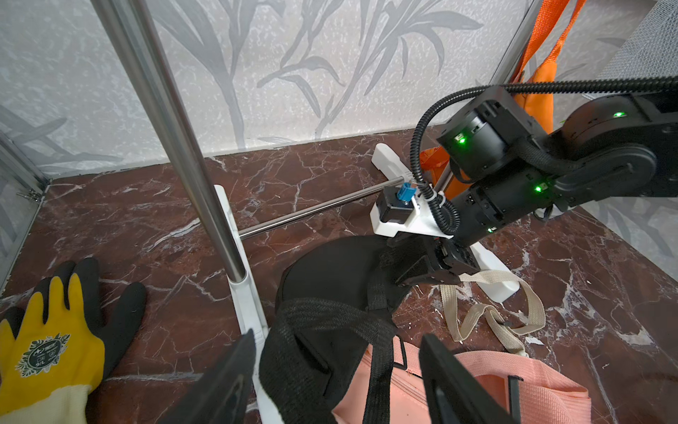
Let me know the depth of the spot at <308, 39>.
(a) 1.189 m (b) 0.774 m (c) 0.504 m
c
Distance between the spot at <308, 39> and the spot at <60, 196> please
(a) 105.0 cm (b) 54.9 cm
b
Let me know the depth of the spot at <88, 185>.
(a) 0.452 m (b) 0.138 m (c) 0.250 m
a
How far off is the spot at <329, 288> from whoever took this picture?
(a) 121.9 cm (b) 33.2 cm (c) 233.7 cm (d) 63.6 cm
b
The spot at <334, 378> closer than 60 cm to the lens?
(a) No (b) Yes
b
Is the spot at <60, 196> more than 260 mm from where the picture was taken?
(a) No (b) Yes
b
